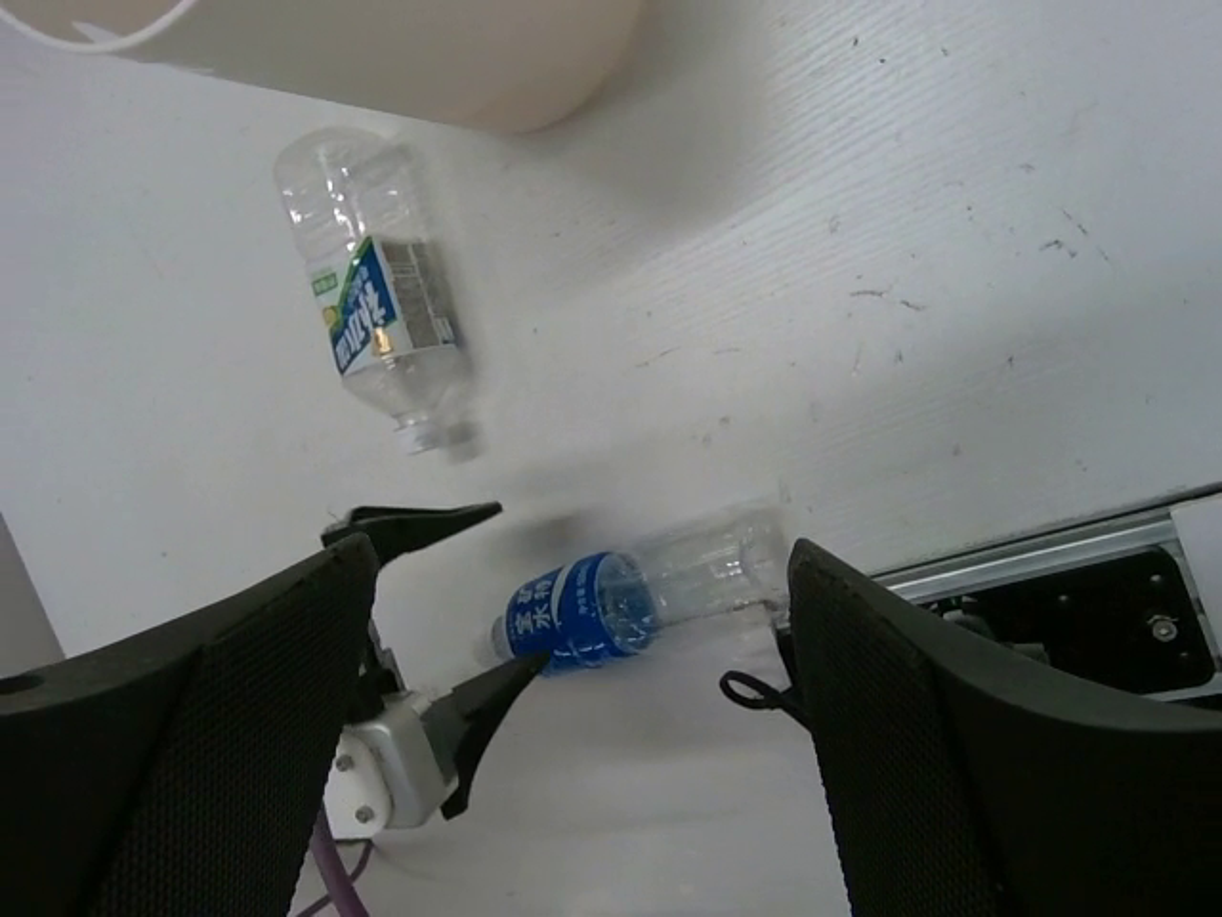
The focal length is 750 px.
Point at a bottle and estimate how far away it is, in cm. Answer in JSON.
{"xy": [363, 237], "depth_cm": 44.7}
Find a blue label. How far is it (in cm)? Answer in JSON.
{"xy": [367, 304], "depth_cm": 43.9}
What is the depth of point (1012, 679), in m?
0.079
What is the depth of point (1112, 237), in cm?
33.6
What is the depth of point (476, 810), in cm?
58.0
